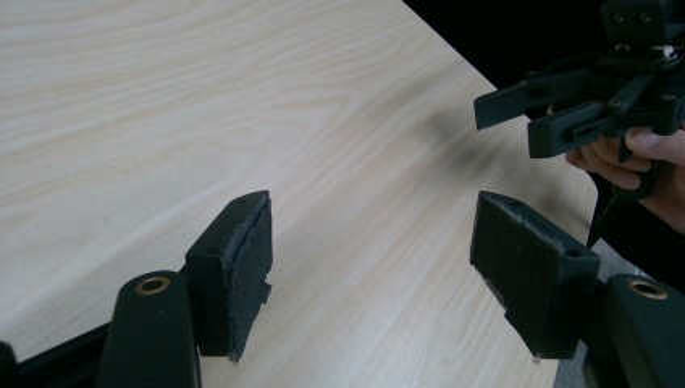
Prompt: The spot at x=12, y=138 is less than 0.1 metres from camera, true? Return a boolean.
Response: false

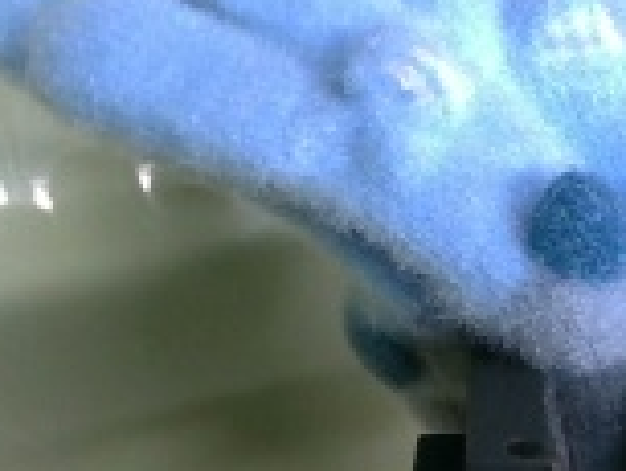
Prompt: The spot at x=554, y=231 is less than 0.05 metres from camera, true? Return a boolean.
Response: false

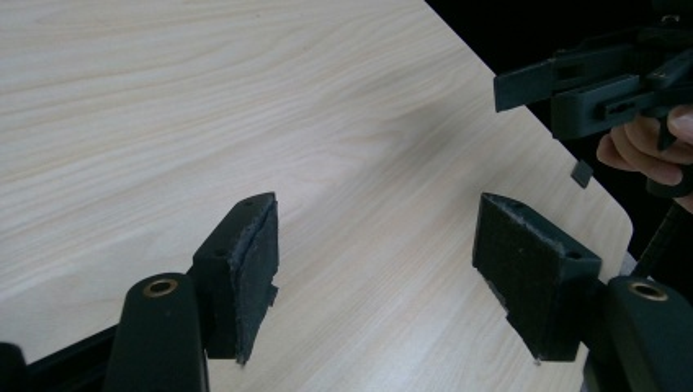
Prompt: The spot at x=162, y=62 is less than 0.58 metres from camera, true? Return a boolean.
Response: true

